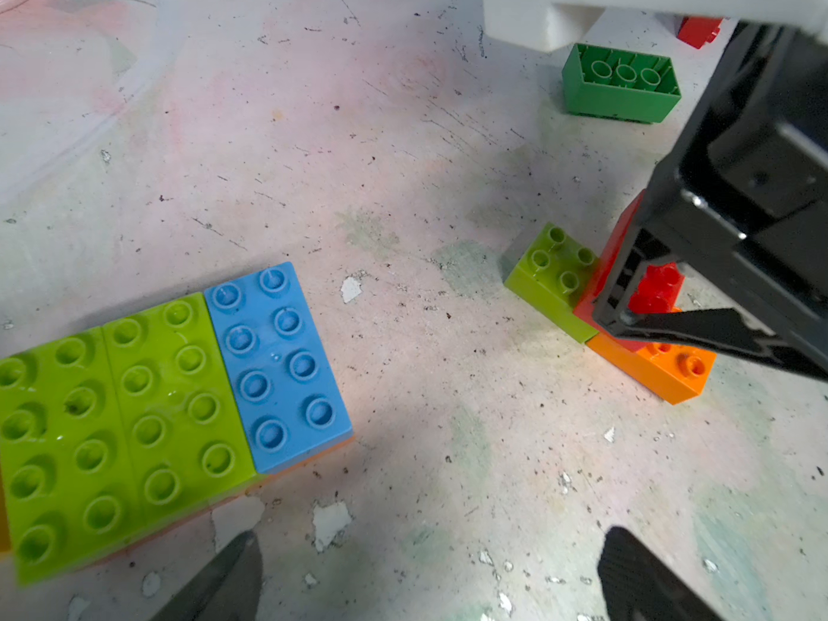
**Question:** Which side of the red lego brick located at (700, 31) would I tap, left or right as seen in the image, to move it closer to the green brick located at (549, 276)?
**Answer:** right

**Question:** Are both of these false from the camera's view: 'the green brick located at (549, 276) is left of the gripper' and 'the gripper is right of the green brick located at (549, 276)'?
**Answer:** yes

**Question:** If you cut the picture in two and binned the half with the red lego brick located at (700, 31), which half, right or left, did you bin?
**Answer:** right

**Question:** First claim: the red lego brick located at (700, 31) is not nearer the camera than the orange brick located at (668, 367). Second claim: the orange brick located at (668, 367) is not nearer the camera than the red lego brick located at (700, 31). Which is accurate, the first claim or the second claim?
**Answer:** the first claim

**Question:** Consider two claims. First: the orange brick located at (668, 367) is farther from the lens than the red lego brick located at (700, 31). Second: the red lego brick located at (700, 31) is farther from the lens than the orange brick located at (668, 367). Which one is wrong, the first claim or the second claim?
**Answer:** the first claim

